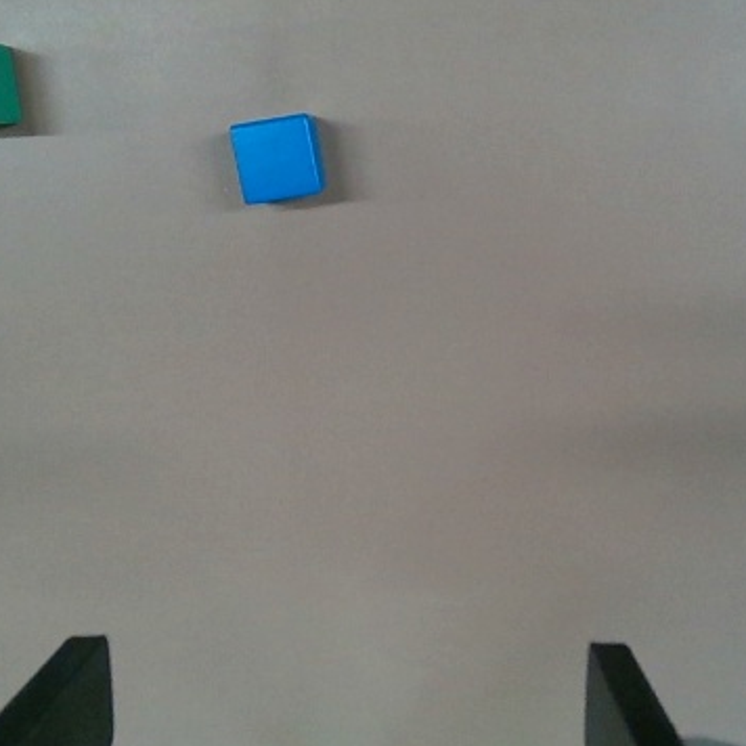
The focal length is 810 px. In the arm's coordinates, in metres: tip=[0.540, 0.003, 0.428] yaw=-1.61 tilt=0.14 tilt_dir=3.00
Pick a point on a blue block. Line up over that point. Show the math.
Blue block: at (277, 158)
Going straight down, the gripper lands at: (398, 297)
Gap right in the picture ≈ -0.074 m
Gap up in the picture ≈ 0.098 m
Picture right, in the arm's axes = (cos(yaw), sin(yaw)) = (cos(-1.61), sin(-1.61)) = (-0.039, -0.999)
Picture up, in the arm's axes = (-sin(yaw), cos(yaw)) = (0.999, -0.039)
Move = gap right × picture right + gap up × picture up = -0.074 × (-0.039, -0.999) + 0.098 × (0.999, -0.039) = (0.101, 0.070) m
New position = tip + move = (0.540, 0.003) + (0.101, 0.070) = (0.641, 0.073) m
Distance to move = √(0.101² + 0.070²) = 0.123 m
Lined up before the move (within 0.02 m)? 0.123 ≥ 0.02, so no
